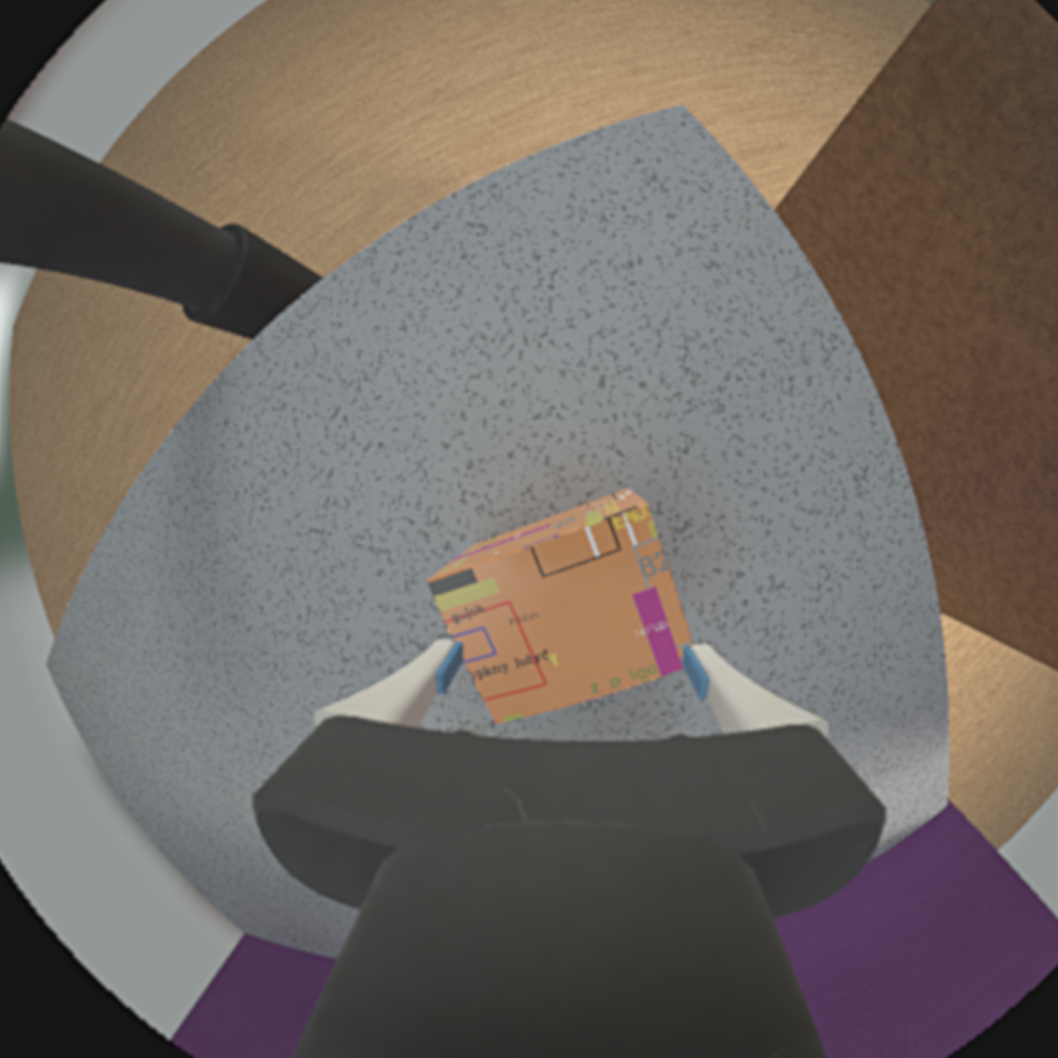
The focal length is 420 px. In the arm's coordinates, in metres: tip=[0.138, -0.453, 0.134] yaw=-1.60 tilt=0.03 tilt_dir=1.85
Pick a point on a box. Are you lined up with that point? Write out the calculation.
Box: pixel (565, 608)
Where the gripper would land: (577, 595)
Gap right in the picture ≈ -0.005 m
Gap up in the picture ≈ -0.006 m
Picture right, in the arm's axes = (cos(yaw), sin(yaw)) = (cos(-1.60), sin(-1.60)) = (-0.029, -1.000)
Picture up, in the arm's axes = (-sin(yaw), cos(yaw)) = (1.000, -0.029)
Move = gap right * picture right + gap up * picture up = -0.005 * (-0.029, -1.000) + (-0.006) * (1.000, -0.029) = (-0.006, 0.005) m
New position = tip + move = (0.138, -0.453) + (-0.006, 0.005) = (0.132, -0.448) m
Distance to move = sqrt((-0.006)^2 + 0.005^2) = 0.008 m
Lined up (within 0.02 m)? 0.008 < 0.02, so yes
